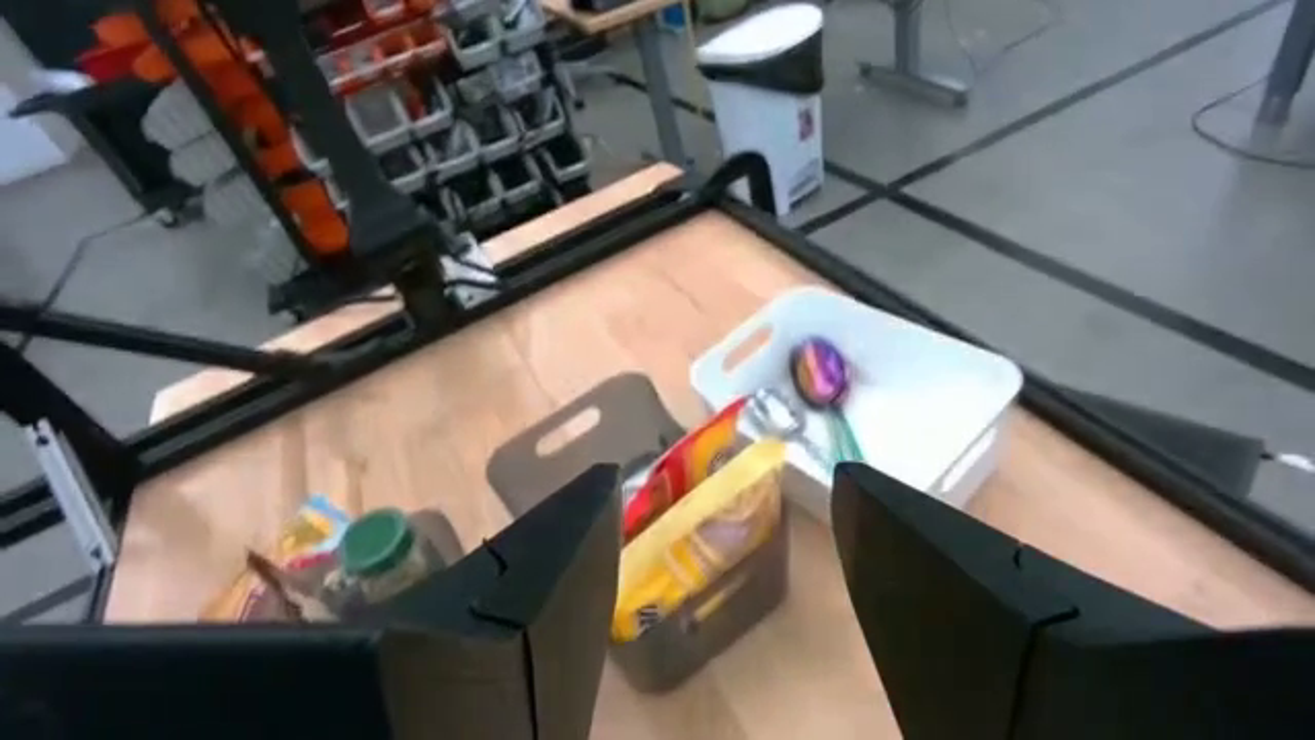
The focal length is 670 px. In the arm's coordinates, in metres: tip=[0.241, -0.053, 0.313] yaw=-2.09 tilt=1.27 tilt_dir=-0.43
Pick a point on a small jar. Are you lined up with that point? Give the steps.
Small jar: pixel (381, 547)
Going straight down, the gripper lands: below the image
Gap right in the image ≈ -0.241 m
Gap up in the image ≈ 0.170 m
Image right, in the arm's axes = (cos(yaw), sin(yaw)) = (cos(-2.09), sin(-2.09)) = (-0.496, -0.868)
Image up, in the arm's axes = (-sin(yaw), cos(yaw)) = (0.868, -0.496)
Move = gap right · image right + gap up · image up = -0.241 · (-0.496, -0.868) + 0.170 · (0.868, -0.496) = (0.267, 0.125) m
Goal = tip + move = (0.241, -0.053) + (0.267, 0.125) = (0.508, 0.072) m
Distance to move = √(0.267² + 0.125²) = 0.295 m
Lined up (within 0.02 m)? 0.295 ≥ 0.02, so no
